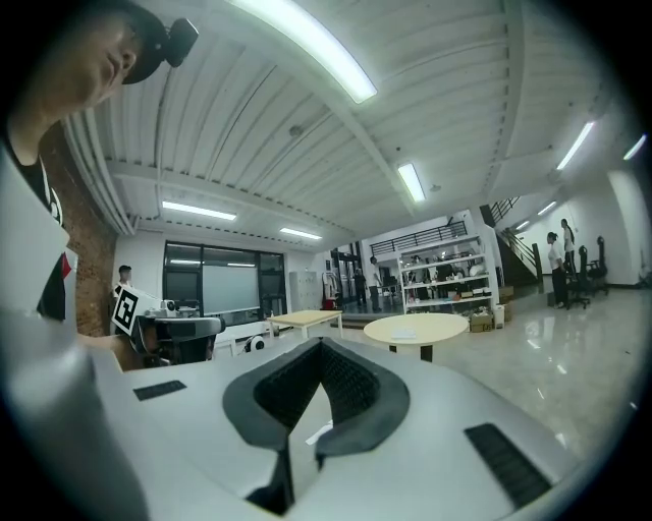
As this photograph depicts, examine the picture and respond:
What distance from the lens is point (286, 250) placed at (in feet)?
17.51

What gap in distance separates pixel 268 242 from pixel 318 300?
267.3cm

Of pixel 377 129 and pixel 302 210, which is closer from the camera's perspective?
pixel 377 129

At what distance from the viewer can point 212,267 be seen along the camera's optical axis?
3.71 m

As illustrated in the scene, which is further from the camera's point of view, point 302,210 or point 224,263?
point 224,263

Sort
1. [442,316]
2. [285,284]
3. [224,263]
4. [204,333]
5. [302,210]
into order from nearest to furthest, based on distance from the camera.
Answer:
1. [204,333]
2. [442,316]
3. [302,210]
4. [224,263]
5. [285,284]

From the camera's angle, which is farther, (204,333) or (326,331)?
(326,331)

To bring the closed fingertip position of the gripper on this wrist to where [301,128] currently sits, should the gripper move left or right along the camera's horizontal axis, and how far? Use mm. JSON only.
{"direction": "left", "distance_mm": 220}

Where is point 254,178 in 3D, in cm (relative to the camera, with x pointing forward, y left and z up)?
(206.5, 102.7, 130.8)

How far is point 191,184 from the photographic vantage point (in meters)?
1.66

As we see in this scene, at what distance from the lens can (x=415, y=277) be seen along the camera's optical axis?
3672 millimetres

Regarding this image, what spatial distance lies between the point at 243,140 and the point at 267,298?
4.33 metres

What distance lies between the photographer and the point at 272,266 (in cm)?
514.2

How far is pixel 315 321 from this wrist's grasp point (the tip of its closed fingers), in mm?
2282

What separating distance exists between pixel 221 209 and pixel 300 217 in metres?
1.64

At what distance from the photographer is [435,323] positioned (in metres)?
1.24

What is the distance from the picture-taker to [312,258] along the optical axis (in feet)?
20.37

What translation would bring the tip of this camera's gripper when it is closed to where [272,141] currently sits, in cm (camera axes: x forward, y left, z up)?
(138.3, 57.1, 149.4)

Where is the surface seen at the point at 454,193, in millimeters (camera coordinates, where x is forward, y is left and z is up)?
(2683, -3026, 1604)

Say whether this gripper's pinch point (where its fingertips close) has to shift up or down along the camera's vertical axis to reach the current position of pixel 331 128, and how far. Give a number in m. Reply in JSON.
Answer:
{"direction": "up", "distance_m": 1.574}

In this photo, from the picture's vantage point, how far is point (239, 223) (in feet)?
11.23

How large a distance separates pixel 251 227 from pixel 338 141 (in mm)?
3007

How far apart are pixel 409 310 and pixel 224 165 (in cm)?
450.2

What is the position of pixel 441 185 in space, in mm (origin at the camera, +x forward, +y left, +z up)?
(2441, -2406, 1580)

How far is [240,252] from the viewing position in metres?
4.42

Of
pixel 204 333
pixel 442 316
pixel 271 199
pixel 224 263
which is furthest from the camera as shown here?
pixel 224 263

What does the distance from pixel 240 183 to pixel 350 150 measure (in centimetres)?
171.3
